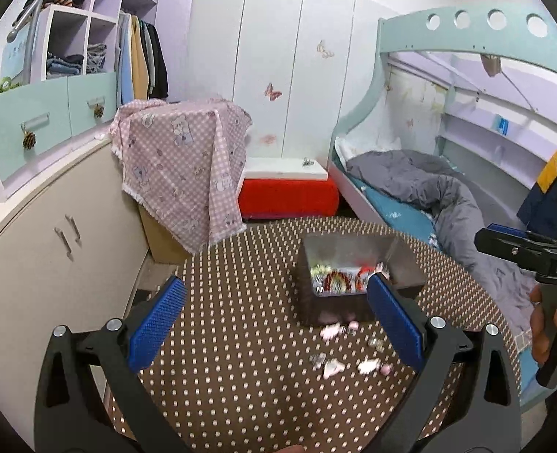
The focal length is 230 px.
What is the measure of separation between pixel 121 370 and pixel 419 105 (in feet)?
7.282

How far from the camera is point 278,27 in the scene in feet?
3.560

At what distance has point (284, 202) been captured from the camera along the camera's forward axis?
1.485 metres

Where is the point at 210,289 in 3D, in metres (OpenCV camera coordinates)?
(-0.086, 0.081, 0.272)

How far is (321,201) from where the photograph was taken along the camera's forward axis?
152.4 cm

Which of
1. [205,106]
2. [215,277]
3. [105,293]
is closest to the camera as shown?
[215,277]

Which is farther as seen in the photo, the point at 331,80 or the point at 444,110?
the point at 444,110

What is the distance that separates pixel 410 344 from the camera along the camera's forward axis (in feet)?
0.210

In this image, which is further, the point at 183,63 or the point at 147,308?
the point at 183,63

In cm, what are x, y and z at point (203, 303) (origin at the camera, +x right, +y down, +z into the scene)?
(-9.0, 9.3, 25.2)

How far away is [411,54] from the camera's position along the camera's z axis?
1.173m

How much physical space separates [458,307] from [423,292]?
7.2 cm

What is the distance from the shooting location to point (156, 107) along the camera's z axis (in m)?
0.856

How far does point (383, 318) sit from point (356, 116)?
1761 mm

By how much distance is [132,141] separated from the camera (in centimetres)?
76.3

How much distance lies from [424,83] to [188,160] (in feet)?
6.512

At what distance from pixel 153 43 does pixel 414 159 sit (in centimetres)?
188.8

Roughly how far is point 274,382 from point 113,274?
0.897 metres

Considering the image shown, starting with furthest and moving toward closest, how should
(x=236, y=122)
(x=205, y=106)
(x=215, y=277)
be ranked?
(x=236, y=122)
(x=205, y=106)
(x=215, y=277)

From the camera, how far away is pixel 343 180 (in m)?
1.474

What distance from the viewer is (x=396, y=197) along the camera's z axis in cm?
114.8

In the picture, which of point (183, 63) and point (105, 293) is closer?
point (105, 293)

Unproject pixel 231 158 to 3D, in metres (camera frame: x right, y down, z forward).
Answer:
(-0.247, -0.354, 1.132)
